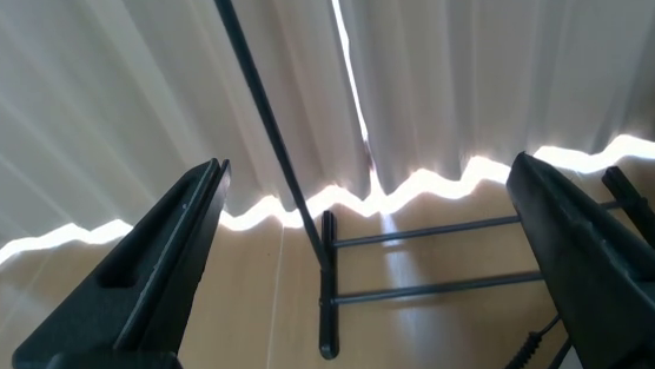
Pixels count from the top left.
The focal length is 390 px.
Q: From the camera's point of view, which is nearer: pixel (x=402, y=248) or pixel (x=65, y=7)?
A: Between pixel (x=402, y=248) and pixel (x=65, y=7), the one that comes first in depth is pixel (x=65, y=7).
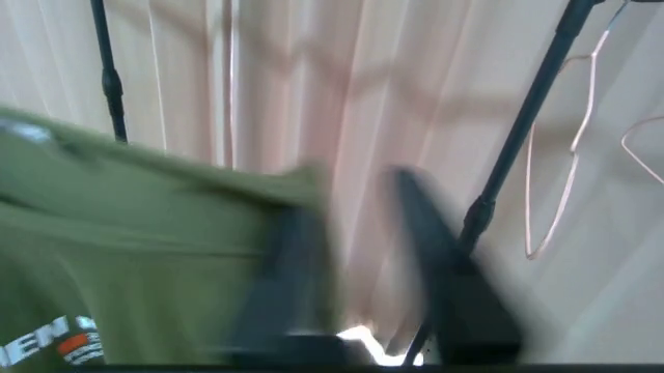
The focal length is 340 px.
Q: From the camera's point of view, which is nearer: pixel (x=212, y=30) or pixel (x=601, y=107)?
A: Between pixel (x=212, y=30) and pixel (x=601, y=107), the one that comes first in depth is pixel (x=601, y=107).
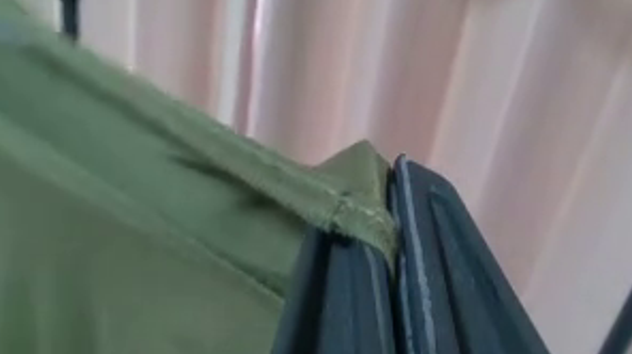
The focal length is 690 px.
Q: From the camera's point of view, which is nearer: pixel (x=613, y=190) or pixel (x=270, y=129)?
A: Between pixel (x=613, y=190) and pixel (x=270, y=129), the one that comes first in depth is pixel (x=613, y=190).
